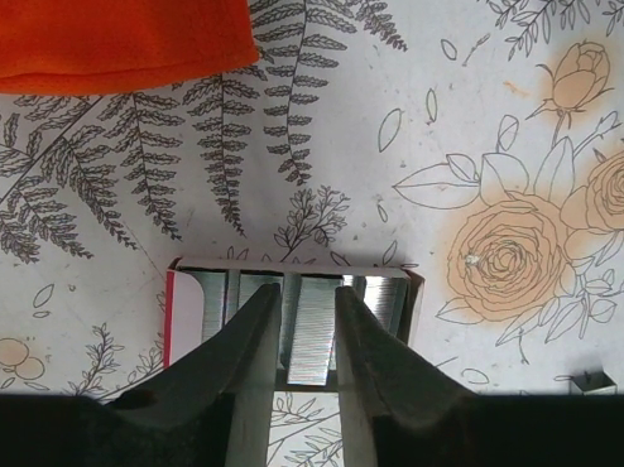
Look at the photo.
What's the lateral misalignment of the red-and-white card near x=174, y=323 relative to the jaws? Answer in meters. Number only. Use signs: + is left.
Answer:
0.038
